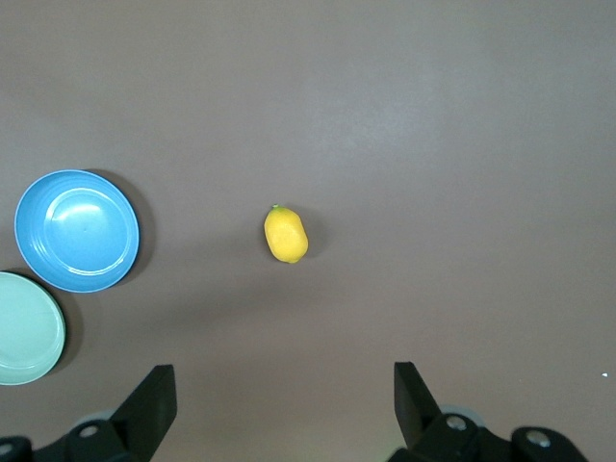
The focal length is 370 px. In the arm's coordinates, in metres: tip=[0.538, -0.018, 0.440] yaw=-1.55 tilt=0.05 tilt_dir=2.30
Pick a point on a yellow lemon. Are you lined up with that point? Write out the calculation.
Yellow lemon: at (287, 235)
Going straight down, the gripper lands at: (312, 228)
Error right in the image ≈ -0.034 m
Error up in the image ≈ -0.001 m
Image right, in the arm's axes = (cos(yaw), sin(yaw)) = (cos(-1.55), sin(-1.55)) = (0.021, -1.000)
Image up, in the arm's axes = (-sin(yaw), cos(yaw)) = (1.000, 0.021)
Move = error right × image right + error up × image up = -0.034 × (0.021, -1.000) + (-0.001) × (1.000, 0.021) = (-0.002, 0.034) m
Goal = tip + move = (0.538, -0.018) + (-0.002, 0.034) = (0.536, 0.016) m
Distance to move = √((-0.002)² + 0.034²) = 0.034 m
Lined up (within 0.02 m)? 0.034 ≥ 0.02, so no
